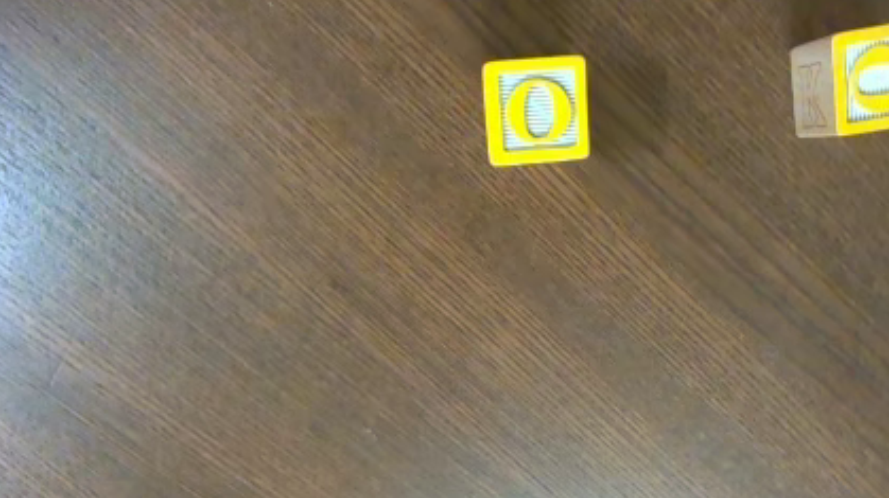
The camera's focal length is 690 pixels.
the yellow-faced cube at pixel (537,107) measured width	30 millimetres
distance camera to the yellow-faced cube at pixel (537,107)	207 millimetres
